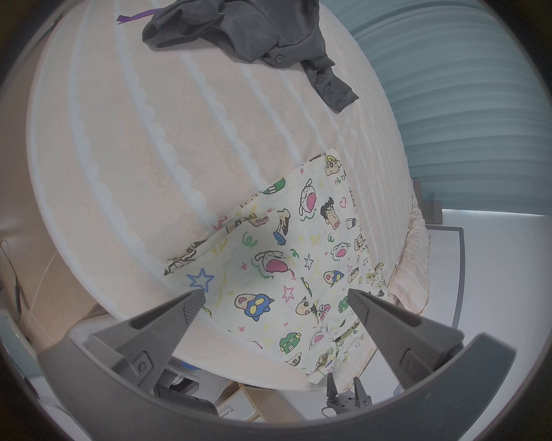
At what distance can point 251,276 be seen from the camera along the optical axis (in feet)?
0.55

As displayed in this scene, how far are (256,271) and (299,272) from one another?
83mm

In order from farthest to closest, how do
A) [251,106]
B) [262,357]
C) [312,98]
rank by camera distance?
[312,98], [262,357], [251,106]

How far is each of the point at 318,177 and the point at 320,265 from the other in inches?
6.10

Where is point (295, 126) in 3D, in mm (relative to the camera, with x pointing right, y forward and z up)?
(33, 215, 152)

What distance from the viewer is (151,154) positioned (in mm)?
114

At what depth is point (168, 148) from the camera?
4.85 inches

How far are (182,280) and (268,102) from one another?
0.834 feet

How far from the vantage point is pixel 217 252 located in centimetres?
13.9

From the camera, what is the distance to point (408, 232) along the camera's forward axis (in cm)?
70.4

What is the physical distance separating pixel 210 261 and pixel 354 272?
34.3 centimetres

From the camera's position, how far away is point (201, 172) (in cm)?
14.5

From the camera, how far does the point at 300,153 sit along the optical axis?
22.0 centimetres

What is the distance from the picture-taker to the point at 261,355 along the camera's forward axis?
0.19 m

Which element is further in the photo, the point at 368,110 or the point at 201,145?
the point at 368,110

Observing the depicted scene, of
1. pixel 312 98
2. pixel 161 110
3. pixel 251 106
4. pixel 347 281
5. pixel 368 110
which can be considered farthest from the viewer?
pixel 368 110

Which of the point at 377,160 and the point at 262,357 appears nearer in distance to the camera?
the point at 262,357

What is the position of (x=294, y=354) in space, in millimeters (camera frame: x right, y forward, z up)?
(37, 225, -257)

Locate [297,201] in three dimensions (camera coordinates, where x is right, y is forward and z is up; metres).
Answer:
(0.033, 0.218, 0.029)

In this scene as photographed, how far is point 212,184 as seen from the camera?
0.15m

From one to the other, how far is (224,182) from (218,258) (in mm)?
83

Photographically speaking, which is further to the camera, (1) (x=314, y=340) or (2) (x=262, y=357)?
(1) (x=314, y=340)

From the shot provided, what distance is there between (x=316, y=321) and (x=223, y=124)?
346 mm
